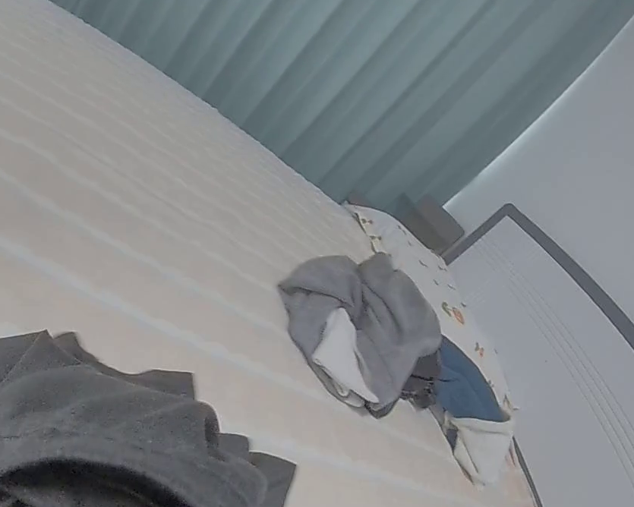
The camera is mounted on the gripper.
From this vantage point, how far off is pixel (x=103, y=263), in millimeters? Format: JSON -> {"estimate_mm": 305}
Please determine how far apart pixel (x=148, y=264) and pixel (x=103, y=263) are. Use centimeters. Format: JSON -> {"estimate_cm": 5.5}
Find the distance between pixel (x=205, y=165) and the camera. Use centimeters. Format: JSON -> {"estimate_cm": 69.4}
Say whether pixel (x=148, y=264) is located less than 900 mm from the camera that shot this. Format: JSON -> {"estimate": true}
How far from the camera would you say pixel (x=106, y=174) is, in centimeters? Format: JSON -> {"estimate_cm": 41.2}
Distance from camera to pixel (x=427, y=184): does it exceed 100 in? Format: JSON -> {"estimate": false}
